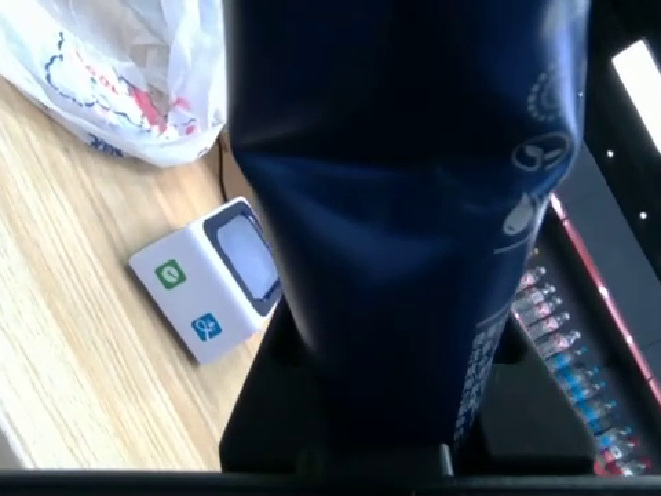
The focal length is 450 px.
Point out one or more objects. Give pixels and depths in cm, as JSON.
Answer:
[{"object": "blue tube", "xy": [406, 207], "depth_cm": 4.9}, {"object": "scanner", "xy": [216, 283], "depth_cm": 32.6}, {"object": "shopping bag", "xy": [117, 69], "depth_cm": 47.9}]

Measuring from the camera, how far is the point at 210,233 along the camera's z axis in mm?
332

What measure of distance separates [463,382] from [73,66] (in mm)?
373

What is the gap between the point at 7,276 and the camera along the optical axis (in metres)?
0.239

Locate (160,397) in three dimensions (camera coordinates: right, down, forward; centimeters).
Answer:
(-10.9, 9.6, 29.3)

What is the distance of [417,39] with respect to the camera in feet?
0.134

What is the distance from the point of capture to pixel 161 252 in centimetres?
32.2

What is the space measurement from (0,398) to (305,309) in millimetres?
213

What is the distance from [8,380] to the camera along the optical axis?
0.213 metres

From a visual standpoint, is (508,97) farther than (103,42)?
No

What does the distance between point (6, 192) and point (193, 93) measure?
281mm

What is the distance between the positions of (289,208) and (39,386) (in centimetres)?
23.3

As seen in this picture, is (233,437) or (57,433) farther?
(57,433)

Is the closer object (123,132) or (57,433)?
(57,433)

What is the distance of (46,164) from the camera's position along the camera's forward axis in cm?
30.8

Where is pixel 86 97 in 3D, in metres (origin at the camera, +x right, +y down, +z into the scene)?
(-0.178, -0.110, 0.333)

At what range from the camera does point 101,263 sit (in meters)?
0.309

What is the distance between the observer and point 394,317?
55 mm
